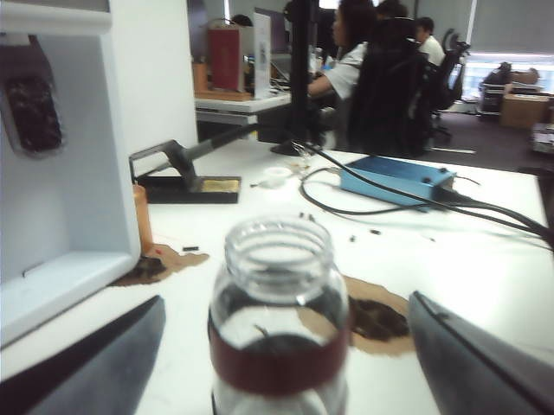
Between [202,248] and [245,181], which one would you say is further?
[245,181]

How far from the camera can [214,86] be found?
1.635 m

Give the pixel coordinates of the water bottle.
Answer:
(279, 328)

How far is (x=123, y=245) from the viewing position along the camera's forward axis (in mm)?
372

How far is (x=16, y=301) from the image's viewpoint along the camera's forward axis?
32.5cm

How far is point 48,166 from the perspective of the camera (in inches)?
12.68

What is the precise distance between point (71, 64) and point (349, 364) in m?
0.305

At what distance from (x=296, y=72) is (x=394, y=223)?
1.493 feet

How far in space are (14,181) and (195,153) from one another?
0.876ft

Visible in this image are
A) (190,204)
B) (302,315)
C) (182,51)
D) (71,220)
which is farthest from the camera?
(182,51)

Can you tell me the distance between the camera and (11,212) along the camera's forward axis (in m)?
0.310

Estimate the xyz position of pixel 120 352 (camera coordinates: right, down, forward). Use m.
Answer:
(-0.034, 0.030, 0.082)

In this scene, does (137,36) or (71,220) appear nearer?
(71,220)

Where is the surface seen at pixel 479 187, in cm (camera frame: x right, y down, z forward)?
(30.7, -3.4, 62.2)

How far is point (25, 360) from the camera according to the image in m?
0.294

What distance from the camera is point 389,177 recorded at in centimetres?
54.3

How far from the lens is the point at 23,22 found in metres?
0.252

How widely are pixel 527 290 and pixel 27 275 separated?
44.5 cm
